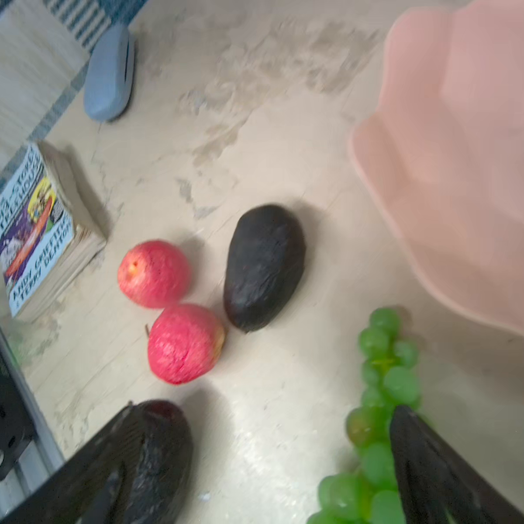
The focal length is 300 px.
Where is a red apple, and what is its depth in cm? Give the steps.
Position in the image: (155, 274)
Edges: (123, 258), (186, 290)
Size in pixels = sqrt((186 - 123)^2 + (290 - 258)^2) = 71 px
True size ≈ 5.6 cm
Depth = focal length * true size / size in pixels = 300 * 5.6 / 71 = 23.7 cm
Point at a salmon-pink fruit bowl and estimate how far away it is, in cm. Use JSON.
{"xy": [519, 149], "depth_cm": 20.3}
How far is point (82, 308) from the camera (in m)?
0.320
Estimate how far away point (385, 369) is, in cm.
17.4
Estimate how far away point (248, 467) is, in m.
0.210
